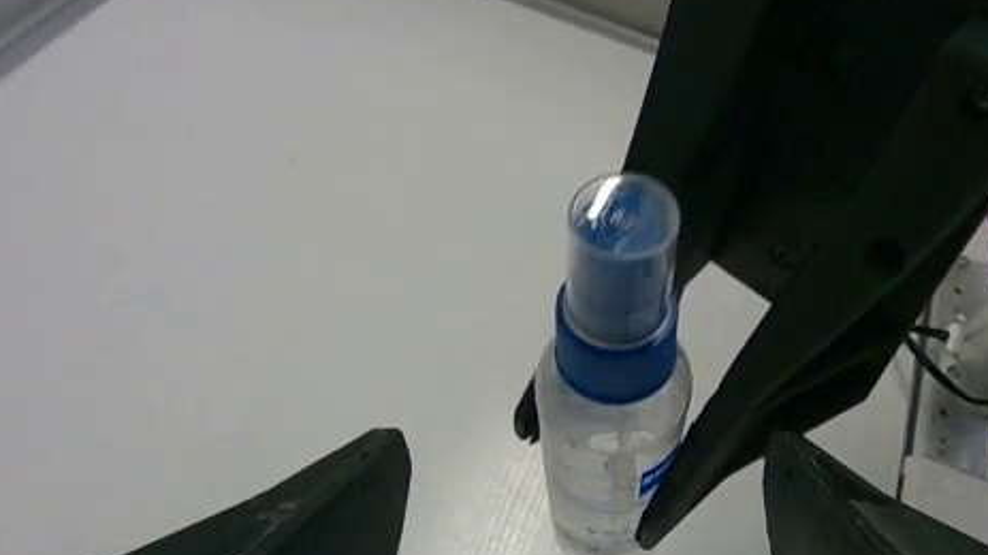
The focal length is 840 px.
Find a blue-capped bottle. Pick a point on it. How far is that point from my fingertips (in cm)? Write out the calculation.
Where the fingertips would meet: pixel (581, 449), depth: about 14.9 cm
Blue-capped bottle: pixel (615, 378), depth: about 15.3 cm
Forward = object depth - fingertip depth = 15.3 - 14.9 = 0.4 cm
Right of the fingertips: about 0.6 cm
Down from the fingertips: about -1.2 cm
Total distance = sqrt(forward^2 + right^2 + down^2) = sqrt(0.4^2 + 0.6^2 + (-1.2)^2) = 1.4 cm
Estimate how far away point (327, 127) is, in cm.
63.3
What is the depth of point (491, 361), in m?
0.544
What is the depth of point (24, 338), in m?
0.492
